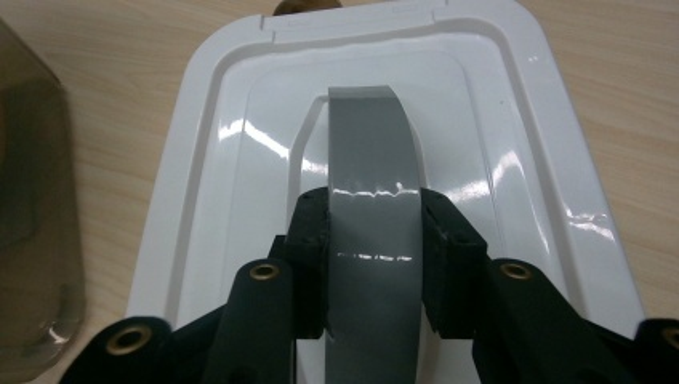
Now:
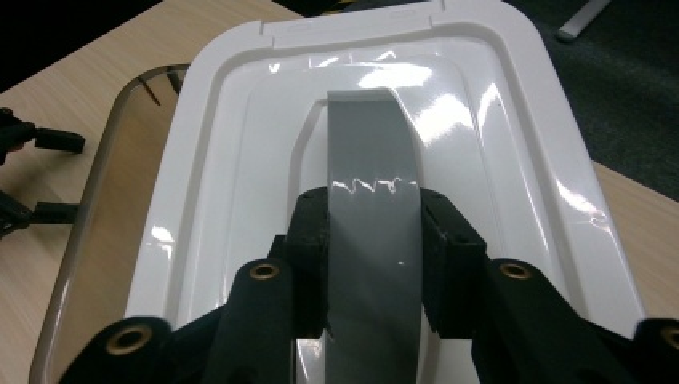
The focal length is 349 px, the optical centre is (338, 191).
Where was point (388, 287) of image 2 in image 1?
moved
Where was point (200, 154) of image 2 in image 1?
moved
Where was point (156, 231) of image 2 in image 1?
moved
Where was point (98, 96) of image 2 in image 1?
out of view
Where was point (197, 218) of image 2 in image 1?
moved
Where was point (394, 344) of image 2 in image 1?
moved
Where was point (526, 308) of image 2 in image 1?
on the gripper
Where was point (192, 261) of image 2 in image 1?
moved
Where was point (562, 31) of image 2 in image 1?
out of view
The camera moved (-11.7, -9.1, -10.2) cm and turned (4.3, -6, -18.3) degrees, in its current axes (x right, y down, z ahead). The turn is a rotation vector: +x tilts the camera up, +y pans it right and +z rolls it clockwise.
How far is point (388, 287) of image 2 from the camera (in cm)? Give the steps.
In image 1: it moved, so can't triangulate
Estimated depth ≈ 7.7 cm
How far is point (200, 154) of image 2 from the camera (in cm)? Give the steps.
In image 1: it moved, so can't triangulate
Estimated depth ≈ 15.8 cm
